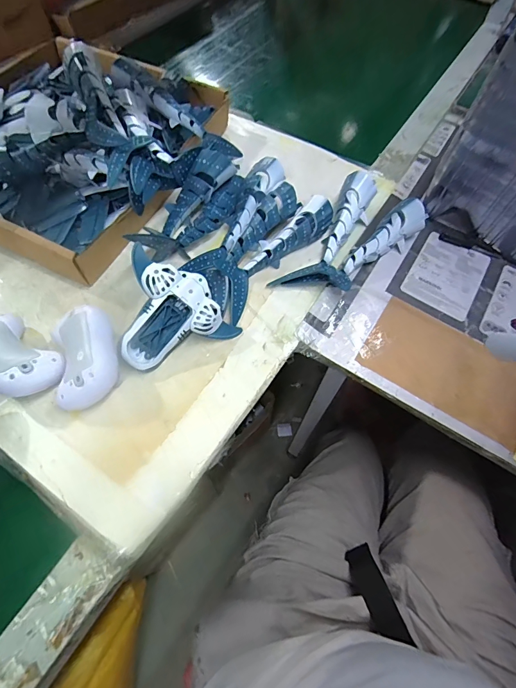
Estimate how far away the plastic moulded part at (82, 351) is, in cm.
39.4
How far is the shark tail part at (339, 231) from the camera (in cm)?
49.5
